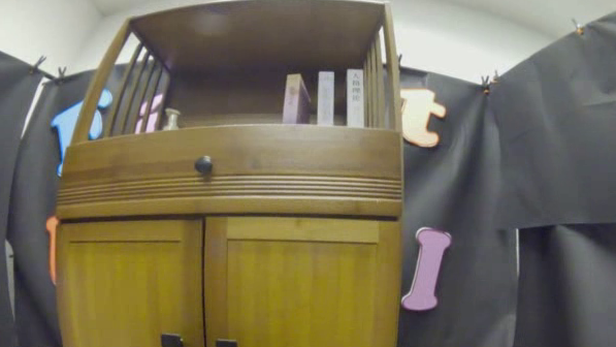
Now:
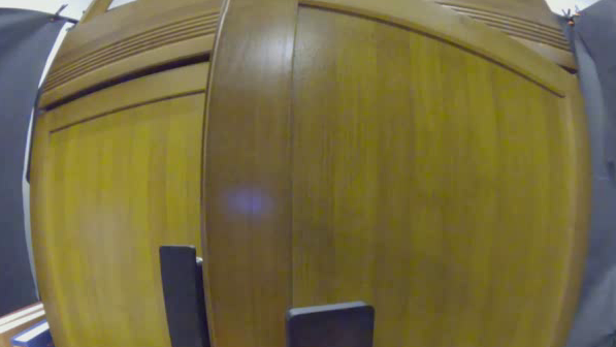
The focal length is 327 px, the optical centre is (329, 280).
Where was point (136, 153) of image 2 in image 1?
[138, 274]
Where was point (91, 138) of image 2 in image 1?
[104, 257]
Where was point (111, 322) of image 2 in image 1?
out of view
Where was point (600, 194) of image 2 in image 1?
[490, 258]
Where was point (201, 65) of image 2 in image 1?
[174, 223]
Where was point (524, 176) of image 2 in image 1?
[350, 297]
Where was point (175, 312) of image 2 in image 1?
out of view
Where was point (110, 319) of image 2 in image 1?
out of view
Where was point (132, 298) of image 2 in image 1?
out of view
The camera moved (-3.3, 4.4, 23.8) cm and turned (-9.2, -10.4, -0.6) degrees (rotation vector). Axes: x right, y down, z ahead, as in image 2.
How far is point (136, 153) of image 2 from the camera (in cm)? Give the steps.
Match in image 1: (138, 274)
Lens distortion: too large to triangulate
Depth by eye ≈ 23.8 cm
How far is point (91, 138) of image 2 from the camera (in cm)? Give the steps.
Match in image 1: (104, 257)
Lens distortion: too large to triangulate
Depth by eye ≈ 23.4 cm
